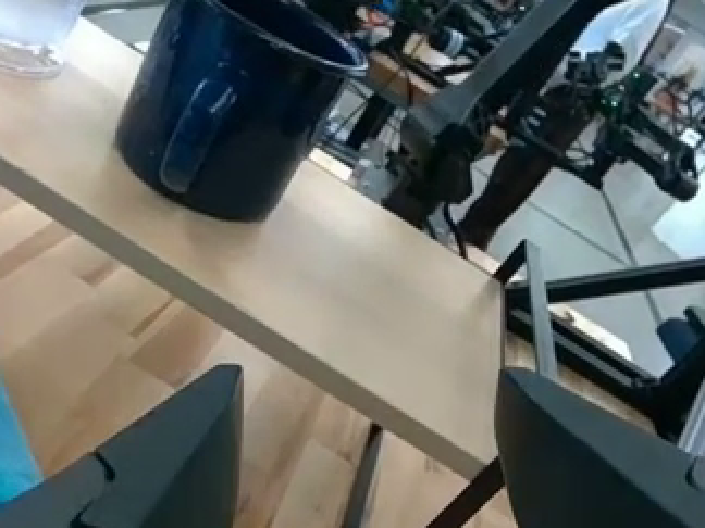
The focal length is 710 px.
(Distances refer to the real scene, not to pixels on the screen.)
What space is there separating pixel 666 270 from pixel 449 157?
254mm

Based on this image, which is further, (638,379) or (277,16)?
(638,379)

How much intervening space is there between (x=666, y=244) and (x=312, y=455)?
5.231 meters

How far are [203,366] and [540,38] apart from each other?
17.65 inches

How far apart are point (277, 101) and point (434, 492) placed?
1.026 ft

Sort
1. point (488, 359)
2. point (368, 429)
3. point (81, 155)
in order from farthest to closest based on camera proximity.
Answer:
point (368, 429), point (488, 359), point (81, 155)

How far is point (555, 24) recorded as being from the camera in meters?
0.671

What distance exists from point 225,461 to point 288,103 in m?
0.232

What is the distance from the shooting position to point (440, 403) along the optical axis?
0.305m

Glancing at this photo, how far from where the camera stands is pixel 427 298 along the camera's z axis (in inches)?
14.92

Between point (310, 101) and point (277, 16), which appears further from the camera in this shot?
point (277, 16)

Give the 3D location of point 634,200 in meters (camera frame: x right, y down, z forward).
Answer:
(1.963, -0.438, 5.027)

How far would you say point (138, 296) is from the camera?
488mm

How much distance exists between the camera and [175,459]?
2.88 inches

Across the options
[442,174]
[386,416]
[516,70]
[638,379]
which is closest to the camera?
[386,416]

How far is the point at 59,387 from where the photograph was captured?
0.388 meters

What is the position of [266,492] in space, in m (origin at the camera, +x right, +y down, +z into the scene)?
(-0.051, 0.134, 0.409)

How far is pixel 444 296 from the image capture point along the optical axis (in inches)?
15.50

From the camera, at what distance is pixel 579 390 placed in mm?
767

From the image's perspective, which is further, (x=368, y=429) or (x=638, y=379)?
(x=638, y=379)

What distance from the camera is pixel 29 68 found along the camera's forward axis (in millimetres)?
348

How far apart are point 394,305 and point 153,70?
0.158 metres

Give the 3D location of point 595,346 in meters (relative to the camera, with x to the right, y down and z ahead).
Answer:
(0.286, 0.098, 0.846)
